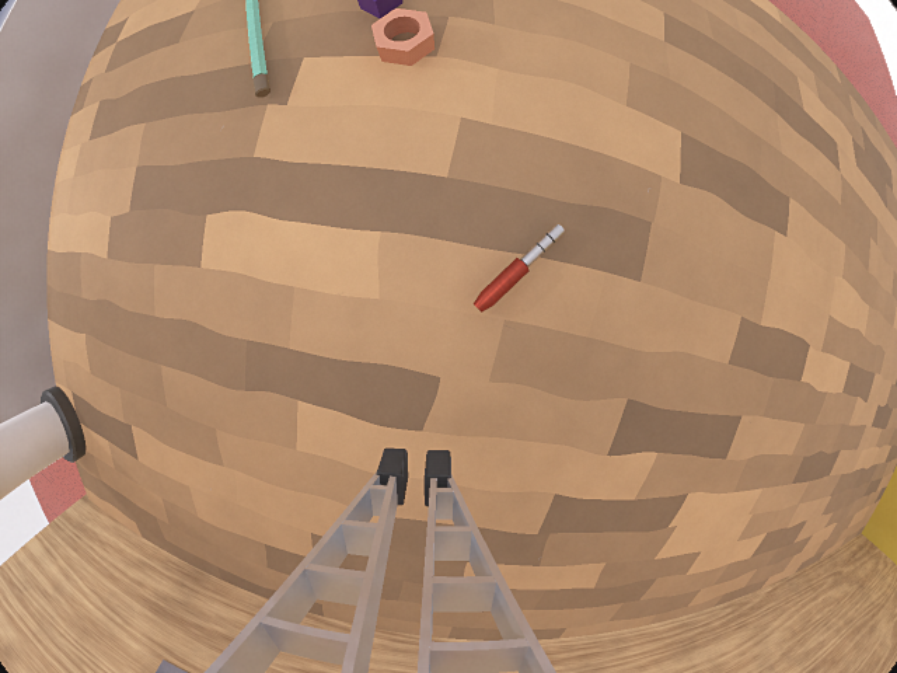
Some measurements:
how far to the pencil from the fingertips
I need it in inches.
approx. 10.2 inches
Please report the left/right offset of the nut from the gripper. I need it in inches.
left by 0.6 inches
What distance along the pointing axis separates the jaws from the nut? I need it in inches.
approx. 2.5 inches
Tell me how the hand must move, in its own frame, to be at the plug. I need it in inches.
right by 1.9 inches, up by 2.9 inches, forward by 2.3 inches
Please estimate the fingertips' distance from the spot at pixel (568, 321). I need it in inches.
approx. 4.5 inches
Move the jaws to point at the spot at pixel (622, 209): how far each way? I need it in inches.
right by 4.5 inches, up by 4.4 inches
